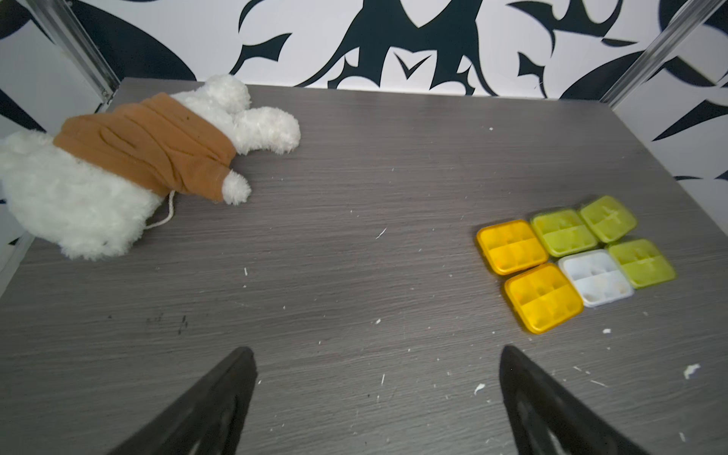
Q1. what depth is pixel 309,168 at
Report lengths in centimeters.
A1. 42.5 cm

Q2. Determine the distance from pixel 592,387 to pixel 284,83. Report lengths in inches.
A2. 27.5 in

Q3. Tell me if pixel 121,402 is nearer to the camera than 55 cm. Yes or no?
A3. yes

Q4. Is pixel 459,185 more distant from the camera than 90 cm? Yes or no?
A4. no

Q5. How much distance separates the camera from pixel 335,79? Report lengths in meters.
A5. 0.568 m

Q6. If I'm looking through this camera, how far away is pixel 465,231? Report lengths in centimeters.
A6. 40.4 cm

